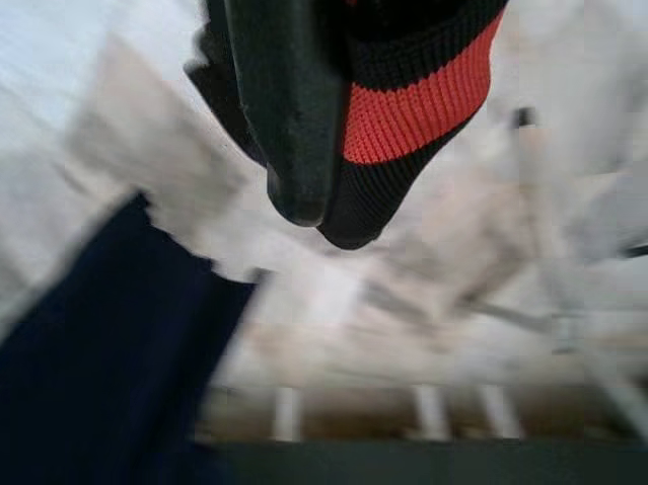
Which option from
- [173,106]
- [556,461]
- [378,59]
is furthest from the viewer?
[556,461]

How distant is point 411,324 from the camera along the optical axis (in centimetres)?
99.3

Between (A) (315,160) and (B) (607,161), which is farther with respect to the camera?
(B) (607,161)

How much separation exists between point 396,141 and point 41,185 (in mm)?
926

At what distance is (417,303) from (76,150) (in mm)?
763

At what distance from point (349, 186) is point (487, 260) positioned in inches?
34.70

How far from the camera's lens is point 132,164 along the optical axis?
765 mm

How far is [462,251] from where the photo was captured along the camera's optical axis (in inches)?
34.06

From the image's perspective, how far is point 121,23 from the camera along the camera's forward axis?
24.44 inches

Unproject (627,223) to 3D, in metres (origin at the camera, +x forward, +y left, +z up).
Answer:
(0.829, -0.615, 0.039)

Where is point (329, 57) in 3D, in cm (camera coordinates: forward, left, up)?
(6.3, -0.1, 2.8)

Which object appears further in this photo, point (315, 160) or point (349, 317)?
point (349, 317)

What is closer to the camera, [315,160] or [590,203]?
[315,160]

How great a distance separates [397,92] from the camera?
0.062 metres

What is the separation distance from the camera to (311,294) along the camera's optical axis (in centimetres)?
93.3

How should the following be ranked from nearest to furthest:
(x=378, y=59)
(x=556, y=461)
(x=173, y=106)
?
1. (x=378, y=59)
2. (x=173, y=106)
3. (x=556, y=461)

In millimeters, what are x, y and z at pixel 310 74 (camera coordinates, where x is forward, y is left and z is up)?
(64, 2, 26)

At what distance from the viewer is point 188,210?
816mm

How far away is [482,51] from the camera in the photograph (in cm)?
6.2

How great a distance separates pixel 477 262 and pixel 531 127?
0.297 metres

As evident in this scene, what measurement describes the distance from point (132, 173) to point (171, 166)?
3.15 inches

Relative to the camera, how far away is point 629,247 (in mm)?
858

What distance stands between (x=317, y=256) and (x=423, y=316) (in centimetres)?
30.7
